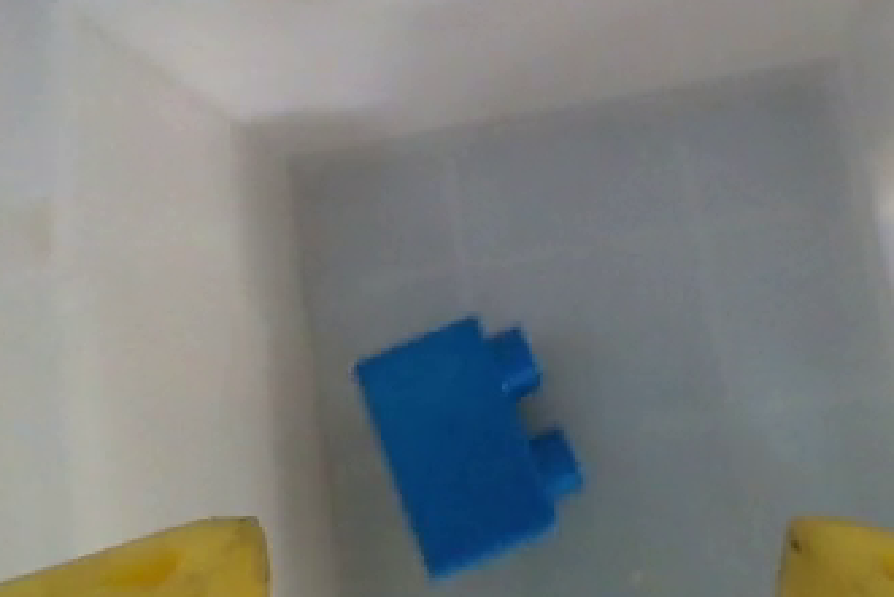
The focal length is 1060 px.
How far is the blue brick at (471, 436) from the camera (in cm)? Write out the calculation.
Real size ≈ 3.3 cm
Edge pixels: (430, 330), (515, 549)
Size in the image = √((515 − 430)² + (549 − 330)²) = 235 px
Depth = focal length × real size / size in the image = 1060 × 3.3 / 235 = 14.9 cm
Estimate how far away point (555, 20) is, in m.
0.140
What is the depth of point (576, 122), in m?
0.188
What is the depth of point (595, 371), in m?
0.179
